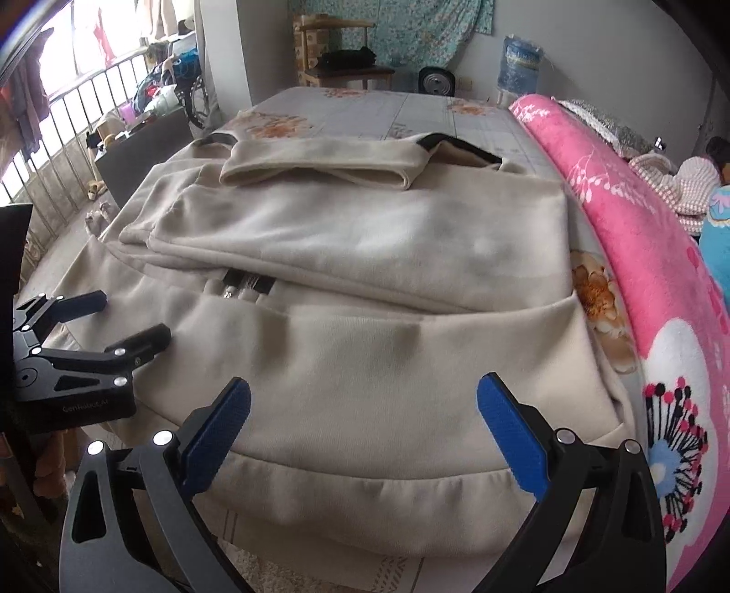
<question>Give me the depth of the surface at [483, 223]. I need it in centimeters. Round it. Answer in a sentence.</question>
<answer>From where the picture was taken, the surface at [483, 223] is about 20 cm away.</answer>
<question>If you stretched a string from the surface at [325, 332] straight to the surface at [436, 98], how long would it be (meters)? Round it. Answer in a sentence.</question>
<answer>Going straight from the surface at [325, 332] to the surface at [436, 98] covers 0.62 m.</answer>
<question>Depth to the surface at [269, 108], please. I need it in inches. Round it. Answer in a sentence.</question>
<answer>The depth of the surface at [269, 108] is 18 in.</answer>
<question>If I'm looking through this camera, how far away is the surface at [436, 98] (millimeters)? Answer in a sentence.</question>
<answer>In camera coordinates, the surface at [436, 98] has a depth of 499 mm.</answer>
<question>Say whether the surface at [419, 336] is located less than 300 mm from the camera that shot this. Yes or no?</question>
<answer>yes</answer>
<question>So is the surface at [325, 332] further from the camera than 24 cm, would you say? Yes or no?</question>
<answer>no</answer>
